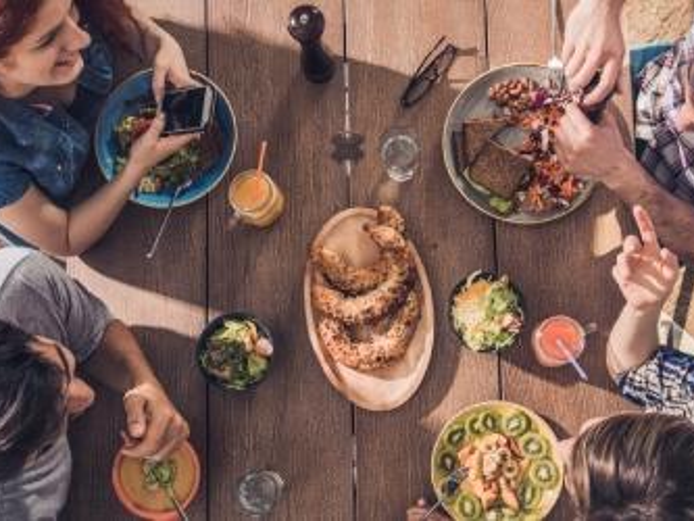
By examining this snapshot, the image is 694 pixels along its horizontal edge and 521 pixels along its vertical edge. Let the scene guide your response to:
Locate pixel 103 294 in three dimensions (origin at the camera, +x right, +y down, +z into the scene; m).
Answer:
(-0.54, 0.08, 1.88)

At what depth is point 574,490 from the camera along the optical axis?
1.58 m

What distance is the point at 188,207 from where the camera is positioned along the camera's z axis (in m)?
1.90

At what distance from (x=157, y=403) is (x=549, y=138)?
1.00 metres

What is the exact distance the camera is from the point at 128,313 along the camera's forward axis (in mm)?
1873

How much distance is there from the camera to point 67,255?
188 cm

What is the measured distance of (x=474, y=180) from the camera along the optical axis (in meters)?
1.87

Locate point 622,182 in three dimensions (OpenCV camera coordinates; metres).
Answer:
(0.59, -0.17, 1.82)

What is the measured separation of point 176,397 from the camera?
183 cm

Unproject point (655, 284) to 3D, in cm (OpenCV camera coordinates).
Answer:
(62, 5, 170)

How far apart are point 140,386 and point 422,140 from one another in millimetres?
810

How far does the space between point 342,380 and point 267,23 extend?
2.75ft

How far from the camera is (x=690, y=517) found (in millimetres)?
1446

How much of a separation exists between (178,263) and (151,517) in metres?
0.54

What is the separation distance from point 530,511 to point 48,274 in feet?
3.67

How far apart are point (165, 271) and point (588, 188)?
946 millimetres

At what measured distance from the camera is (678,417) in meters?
1.61

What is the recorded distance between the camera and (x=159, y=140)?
181 centimetres
